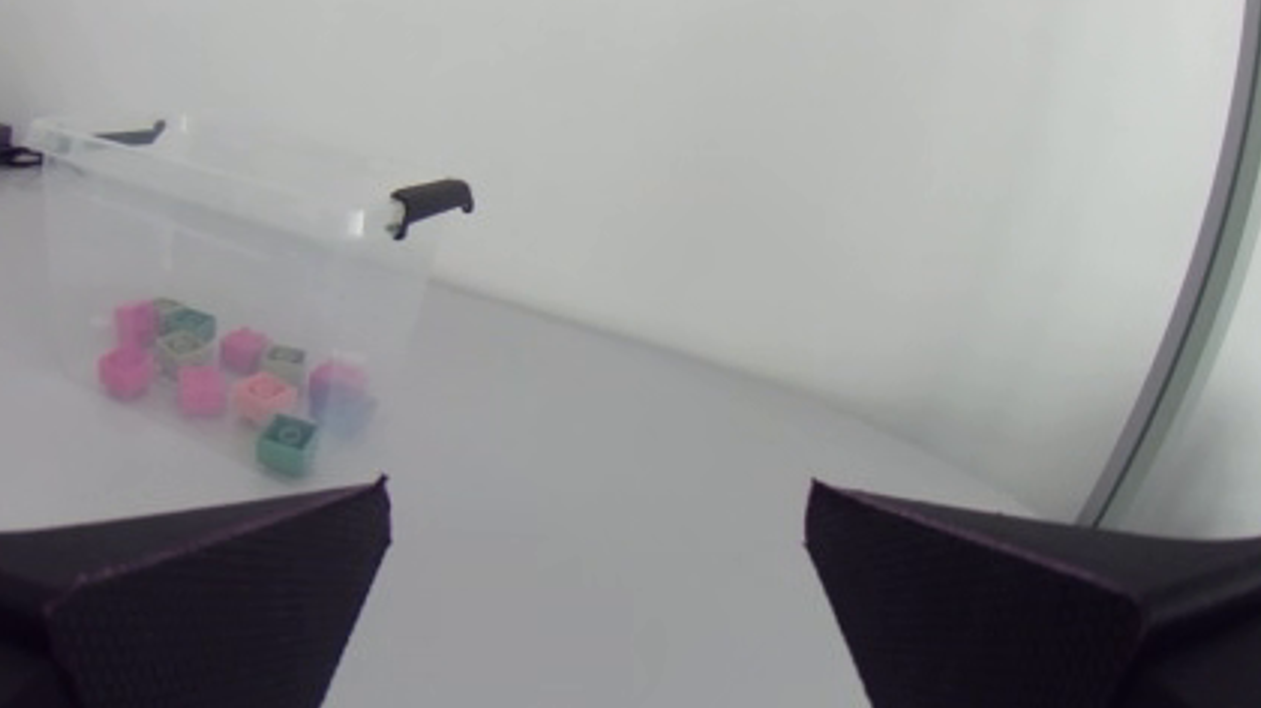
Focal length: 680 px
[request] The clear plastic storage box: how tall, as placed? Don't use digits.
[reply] eighteen centimetres
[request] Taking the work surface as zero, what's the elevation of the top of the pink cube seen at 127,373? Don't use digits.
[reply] four centimetres
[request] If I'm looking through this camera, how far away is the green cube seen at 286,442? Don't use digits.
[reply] thirty-seven centimetres
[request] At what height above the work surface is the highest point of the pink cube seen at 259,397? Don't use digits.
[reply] six centimetres
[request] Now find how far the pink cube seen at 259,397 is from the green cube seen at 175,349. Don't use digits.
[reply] seven centimetres
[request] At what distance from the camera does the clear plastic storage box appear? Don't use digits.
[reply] thirty-two centimetres
